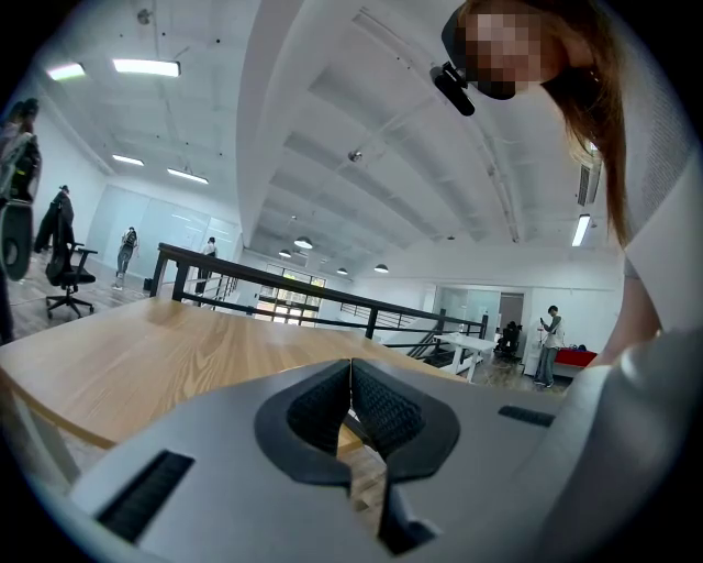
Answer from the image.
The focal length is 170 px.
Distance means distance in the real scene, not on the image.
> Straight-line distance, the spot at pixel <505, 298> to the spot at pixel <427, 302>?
Approx. 10.7 feet
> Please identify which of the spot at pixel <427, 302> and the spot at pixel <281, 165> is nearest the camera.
The spot at pixel <281, 165>
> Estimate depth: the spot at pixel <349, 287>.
Approx. 24.4 feet
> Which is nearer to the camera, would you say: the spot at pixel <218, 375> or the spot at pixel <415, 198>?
The spot at pixel <218, 375>
